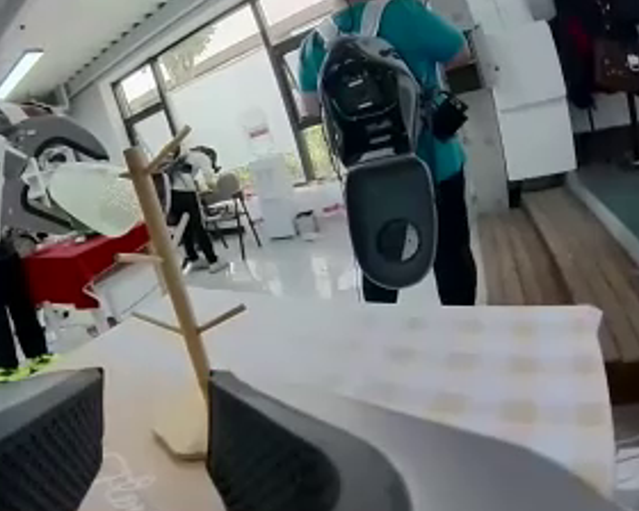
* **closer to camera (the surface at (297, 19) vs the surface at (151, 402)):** The surface at (151, 402).
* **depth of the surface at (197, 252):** 3.20 metres.
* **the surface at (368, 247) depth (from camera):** 1.37 metres.
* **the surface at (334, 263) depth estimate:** 2.85 metres.
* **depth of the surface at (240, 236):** 3.37 metres.
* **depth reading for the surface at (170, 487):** 0.31 metres.
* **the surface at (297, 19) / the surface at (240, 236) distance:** 2.40 metres.
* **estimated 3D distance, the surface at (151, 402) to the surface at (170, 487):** 0.16 metres.
